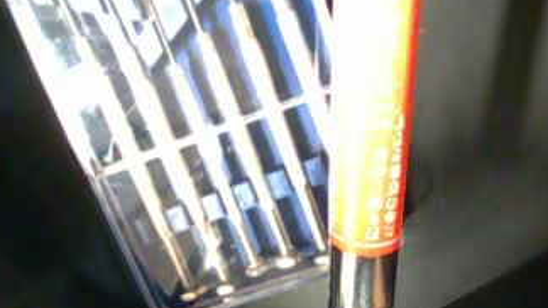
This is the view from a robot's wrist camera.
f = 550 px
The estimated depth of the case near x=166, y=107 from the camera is 14.1 centimeters.
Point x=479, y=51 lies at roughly 14.3 centimeters from the camera.
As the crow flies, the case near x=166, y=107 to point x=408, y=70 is 8.3 centimeters.
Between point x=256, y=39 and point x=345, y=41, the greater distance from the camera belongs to point x=256, y=39.
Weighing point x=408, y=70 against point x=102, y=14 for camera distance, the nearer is point x=408, y=70.
